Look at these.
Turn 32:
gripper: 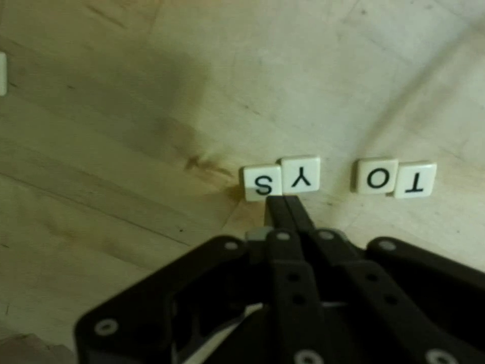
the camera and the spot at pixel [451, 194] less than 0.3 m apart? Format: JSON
{"answer": true}

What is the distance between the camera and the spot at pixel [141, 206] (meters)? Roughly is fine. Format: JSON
{"answer_m": 0.19}

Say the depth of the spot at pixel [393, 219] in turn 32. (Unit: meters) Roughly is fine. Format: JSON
{"answer_m": 0.21}

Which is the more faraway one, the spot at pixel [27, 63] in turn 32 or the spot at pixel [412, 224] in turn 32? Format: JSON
{"answer": "spot at pixel [412, 224] in turn 32"}

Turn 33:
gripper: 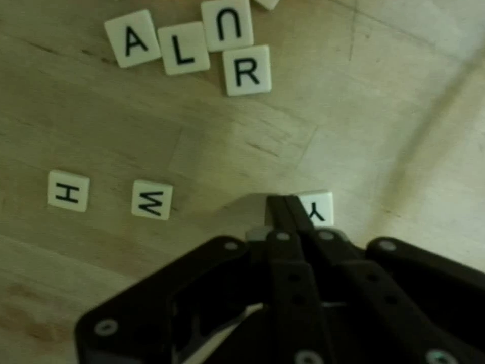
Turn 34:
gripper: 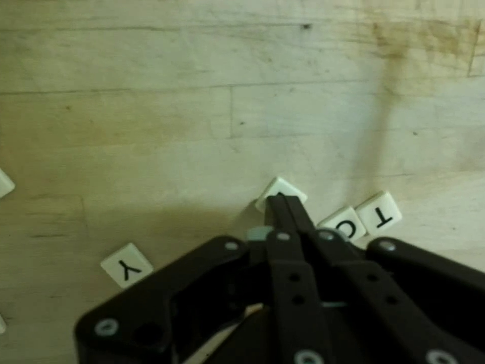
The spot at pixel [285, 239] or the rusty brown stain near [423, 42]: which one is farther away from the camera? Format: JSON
{"answer": "rusty brown stain near [423, 42]"}

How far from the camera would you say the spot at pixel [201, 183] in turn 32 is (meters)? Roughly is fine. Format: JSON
{"answer_m": 0.19}

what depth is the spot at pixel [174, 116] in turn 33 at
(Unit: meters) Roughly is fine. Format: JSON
{"answer_m": 0.16}

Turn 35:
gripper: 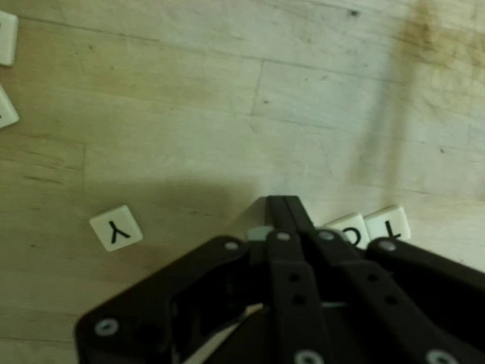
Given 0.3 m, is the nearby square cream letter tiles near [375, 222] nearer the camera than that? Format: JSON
{"answer": true}

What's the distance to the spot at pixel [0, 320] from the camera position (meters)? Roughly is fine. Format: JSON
{"answer_m": 0.18}

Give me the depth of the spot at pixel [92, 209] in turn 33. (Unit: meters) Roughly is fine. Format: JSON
{"answer_m": 0.18}

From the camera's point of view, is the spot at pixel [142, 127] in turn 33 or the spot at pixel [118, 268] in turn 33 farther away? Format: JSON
{"answer": "spot at pixel [118, 268] in turn 33"}

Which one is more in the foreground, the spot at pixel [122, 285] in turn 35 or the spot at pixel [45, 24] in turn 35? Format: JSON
{"answer": "spot at pixel [45, 24] in turn 35"}

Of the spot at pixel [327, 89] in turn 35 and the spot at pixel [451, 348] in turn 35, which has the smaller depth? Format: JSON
{"answer": "spot at pixel [451, 348] in turn 35"}

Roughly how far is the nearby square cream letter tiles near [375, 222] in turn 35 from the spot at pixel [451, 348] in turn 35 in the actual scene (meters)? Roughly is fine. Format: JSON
{"answer_m": 0.11}

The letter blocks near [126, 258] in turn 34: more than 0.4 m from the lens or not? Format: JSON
{"answer": false}

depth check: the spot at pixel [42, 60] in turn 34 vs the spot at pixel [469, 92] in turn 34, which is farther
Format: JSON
{"answer": "spot at pixel [469, 92] in turn 34"}

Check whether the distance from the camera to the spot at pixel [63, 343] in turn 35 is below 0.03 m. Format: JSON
{"answer": false}

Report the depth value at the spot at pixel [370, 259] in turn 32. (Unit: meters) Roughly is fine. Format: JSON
{"answer_m": 0.12}

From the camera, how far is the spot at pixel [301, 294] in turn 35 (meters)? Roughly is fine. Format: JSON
{"answer_m": 0.09}

